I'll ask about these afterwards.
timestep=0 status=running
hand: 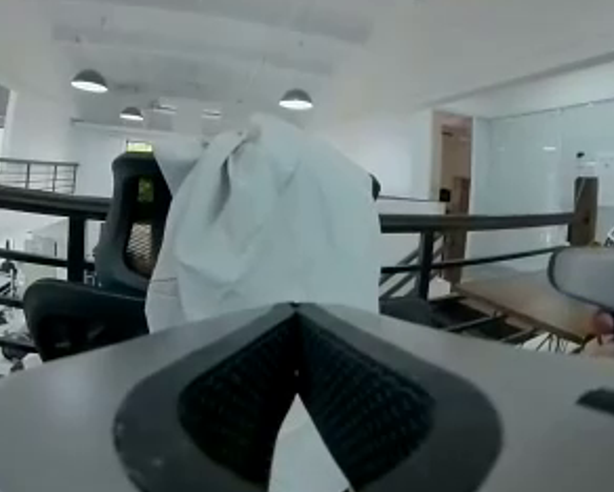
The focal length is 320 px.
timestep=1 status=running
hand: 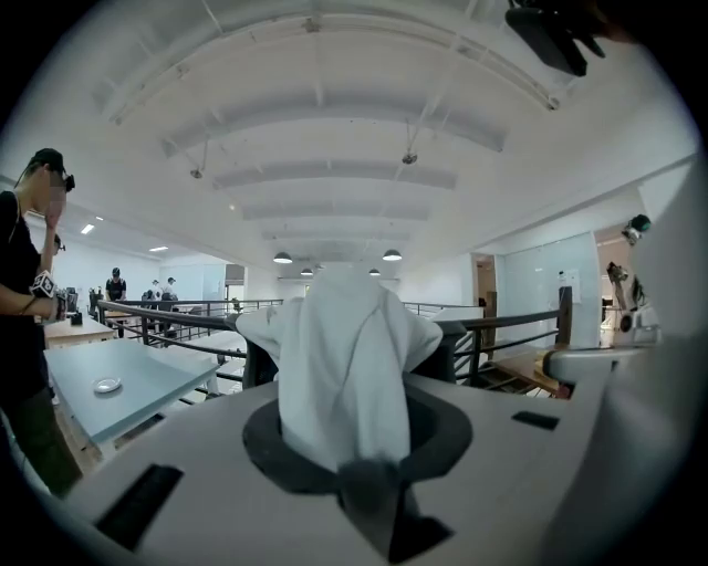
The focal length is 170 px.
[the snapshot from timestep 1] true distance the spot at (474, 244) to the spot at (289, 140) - 4.04m
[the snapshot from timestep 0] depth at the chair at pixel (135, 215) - 0.34m
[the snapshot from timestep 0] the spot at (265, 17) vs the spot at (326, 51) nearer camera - the spot at (265, 17)
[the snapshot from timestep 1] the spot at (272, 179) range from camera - 3.04m
